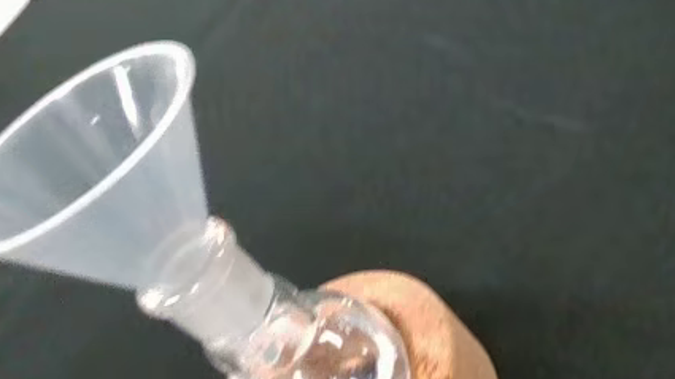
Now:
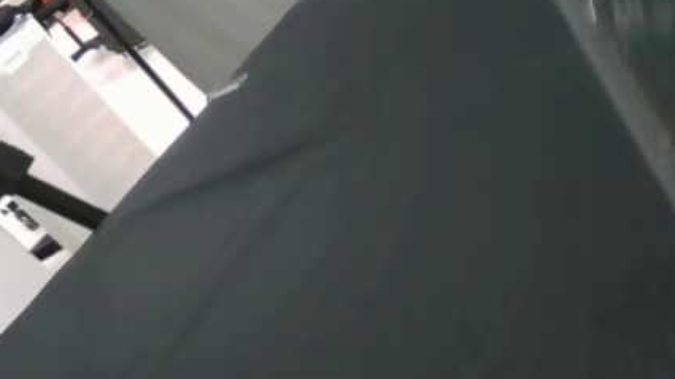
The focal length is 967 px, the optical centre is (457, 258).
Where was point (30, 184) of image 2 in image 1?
out of view
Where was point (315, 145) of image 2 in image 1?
out of view
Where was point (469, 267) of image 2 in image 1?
out of view
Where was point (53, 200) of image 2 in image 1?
out of view
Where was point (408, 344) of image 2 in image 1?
[525, 33]
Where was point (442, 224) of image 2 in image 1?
out of view
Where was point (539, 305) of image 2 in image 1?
[671, 7]
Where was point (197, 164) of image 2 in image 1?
out of view
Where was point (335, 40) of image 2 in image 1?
out of view
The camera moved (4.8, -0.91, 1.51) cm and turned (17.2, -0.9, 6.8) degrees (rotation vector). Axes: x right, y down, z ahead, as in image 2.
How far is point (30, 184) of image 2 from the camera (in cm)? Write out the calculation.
Match in image 1: out of view, so can't triangulate
Estimated depth ≈ 78.8 cm
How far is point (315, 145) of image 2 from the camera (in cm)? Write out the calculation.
Match in image 1: out of view, so can't triangulate
Estimated depth ≈ 62.0 cm
